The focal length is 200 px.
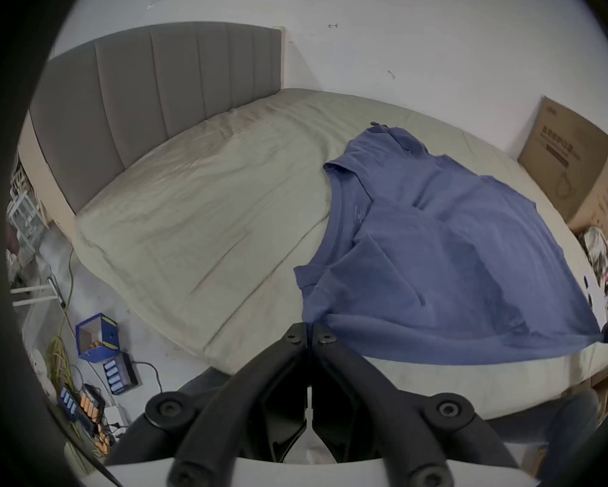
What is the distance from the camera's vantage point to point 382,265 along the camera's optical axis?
17.0 centimetres

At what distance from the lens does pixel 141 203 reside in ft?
0.85

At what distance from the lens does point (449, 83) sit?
24.53 inches

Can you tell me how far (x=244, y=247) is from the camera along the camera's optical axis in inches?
8.46

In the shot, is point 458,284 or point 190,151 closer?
point 458,284

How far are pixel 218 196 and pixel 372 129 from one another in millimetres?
387

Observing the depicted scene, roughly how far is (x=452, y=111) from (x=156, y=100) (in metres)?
1.27

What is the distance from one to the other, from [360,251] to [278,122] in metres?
0.46

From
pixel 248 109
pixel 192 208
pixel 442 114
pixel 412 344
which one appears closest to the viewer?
pixel 412 344

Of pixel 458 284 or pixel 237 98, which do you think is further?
pixel 237 98

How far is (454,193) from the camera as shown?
290 mm

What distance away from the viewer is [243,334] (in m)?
0.16

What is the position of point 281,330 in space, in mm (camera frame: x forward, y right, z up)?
(161, -19, -73)

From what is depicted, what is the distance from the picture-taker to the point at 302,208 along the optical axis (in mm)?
259

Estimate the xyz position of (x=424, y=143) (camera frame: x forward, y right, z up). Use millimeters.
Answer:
(469, 346, 286)

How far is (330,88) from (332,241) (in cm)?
108.8

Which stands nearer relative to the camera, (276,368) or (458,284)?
(276,368)

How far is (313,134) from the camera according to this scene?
0.42m

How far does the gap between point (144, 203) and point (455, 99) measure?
1.31 metres

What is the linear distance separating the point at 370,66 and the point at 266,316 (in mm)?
1172

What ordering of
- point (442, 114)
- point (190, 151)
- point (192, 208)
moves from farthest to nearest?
point (442, 114) → point (190, 151) → point (192, 208)

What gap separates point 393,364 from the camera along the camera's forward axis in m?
0.14

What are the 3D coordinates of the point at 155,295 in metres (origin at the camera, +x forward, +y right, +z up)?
(0.171, -0.155, -0.055)
